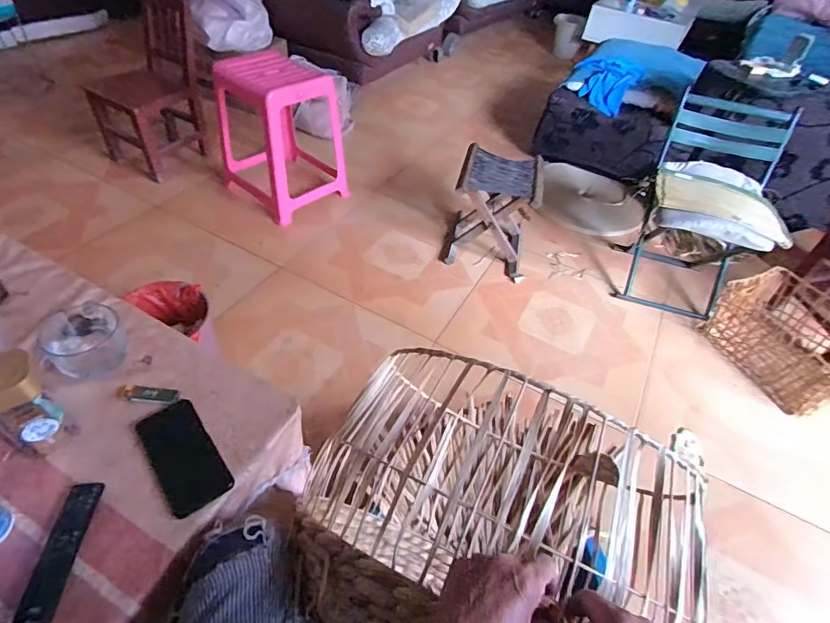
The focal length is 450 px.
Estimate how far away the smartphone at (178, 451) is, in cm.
62.9
